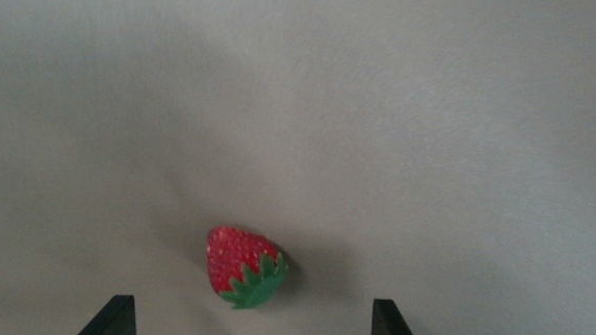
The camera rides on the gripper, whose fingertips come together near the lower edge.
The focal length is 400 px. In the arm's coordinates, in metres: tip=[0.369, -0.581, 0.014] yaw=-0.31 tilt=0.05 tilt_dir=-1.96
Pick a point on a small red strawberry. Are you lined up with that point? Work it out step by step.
Small red strawberry: at (248, 268)
Spot straight below the gripper: (257, 301)
Gap right in the image ≈ -0.002 m
Gap up in the image ≈ 0.023 m
Image right, in the arm's axes = (cos(yaw), sin(yaw)) = (cos(-0.31), sin(-0.31)) = (0.952, -0.305)
Image up, in the arm's axes = (-sin(yaw), cos(yaw)) = (0.305, 0.952)
Move = gap right · image right + gap up · image up = -0.002 · (0.952, -0.305) + 0.023 · (0.305, 0.952) = (0.005, 0.023) m
New position = tip + move = (0.369, -0.581) + (0.005, 0.023) = (0.374, -0.558) m
Length of the move = √(0.005² + 0.023²) = 0.024 m
Lined up (within 0.02 m)? 0.024 ≥ 0.02, so no
